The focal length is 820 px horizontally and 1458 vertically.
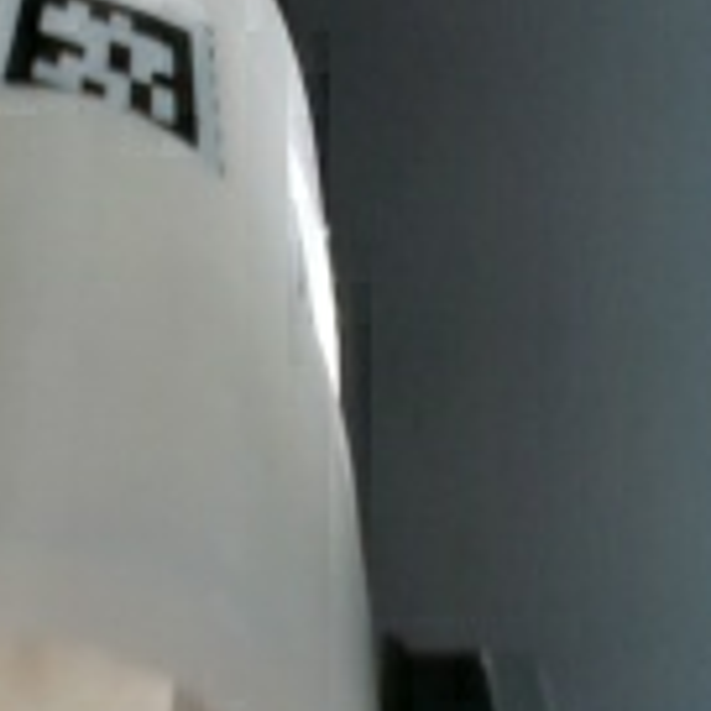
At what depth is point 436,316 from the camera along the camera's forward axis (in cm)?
16.3

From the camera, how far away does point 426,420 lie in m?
0.168

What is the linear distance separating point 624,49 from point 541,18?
1.6 centimetres

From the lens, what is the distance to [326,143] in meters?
0.154

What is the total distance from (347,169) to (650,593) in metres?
0.082

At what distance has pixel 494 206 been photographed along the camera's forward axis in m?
0.159

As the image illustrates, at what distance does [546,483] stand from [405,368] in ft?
0.107

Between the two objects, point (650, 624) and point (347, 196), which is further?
point (650, 624)

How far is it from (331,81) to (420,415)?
0.043m

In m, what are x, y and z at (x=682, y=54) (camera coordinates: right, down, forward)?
(0.060, -0.031, 0.155)

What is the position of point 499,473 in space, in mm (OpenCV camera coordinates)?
(29, 13, 172)

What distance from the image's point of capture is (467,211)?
0.159 metres

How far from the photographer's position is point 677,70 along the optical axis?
155 mm

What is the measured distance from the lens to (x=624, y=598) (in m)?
0.180

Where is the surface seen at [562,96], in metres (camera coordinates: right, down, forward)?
(0.038, -0.027, 0.155)

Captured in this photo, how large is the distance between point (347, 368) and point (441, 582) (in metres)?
0.034

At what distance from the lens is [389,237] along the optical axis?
159 millimetres

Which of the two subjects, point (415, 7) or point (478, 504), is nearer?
point (415, 7)

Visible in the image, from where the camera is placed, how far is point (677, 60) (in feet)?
0.508

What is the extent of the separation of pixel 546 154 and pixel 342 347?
0.044 meters
